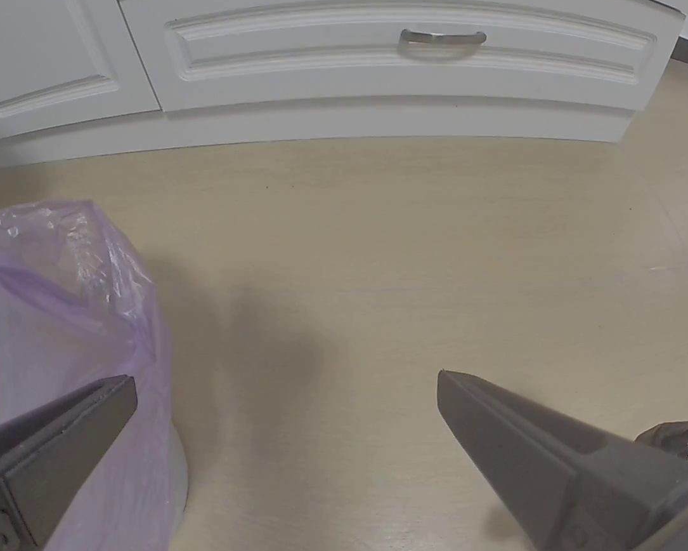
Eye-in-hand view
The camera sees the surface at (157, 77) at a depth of fourteen inches.
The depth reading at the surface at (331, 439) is eleven inches.
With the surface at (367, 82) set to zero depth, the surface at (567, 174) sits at three inches.
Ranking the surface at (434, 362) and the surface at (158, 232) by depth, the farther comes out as the surface at (158, 232).
